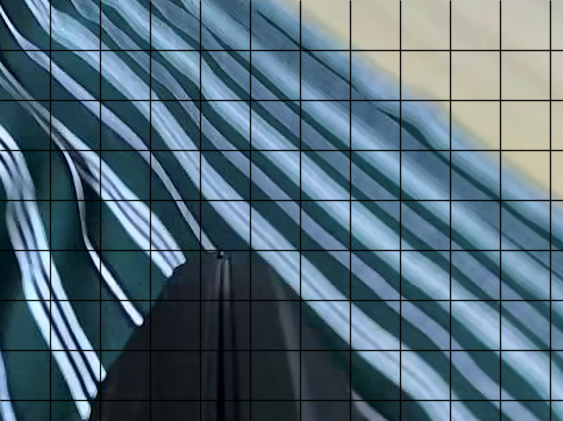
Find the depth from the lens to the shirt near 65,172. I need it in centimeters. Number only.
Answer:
13.3
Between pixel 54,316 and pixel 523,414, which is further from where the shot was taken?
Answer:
pixel 523,414
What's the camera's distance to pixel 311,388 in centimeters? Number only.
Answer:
6.1
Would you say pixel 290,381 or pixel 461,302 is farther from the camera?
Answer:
pixel 461,302
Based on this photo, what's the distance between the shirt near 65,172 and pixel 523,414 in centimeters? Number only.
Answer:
17.6
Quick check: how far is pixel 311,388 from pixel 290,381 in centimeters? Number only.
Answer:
0.3
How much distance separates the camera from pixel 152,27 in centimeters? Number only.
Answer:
19.3
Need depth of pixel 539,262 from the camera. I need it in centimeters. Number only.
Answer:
18.5
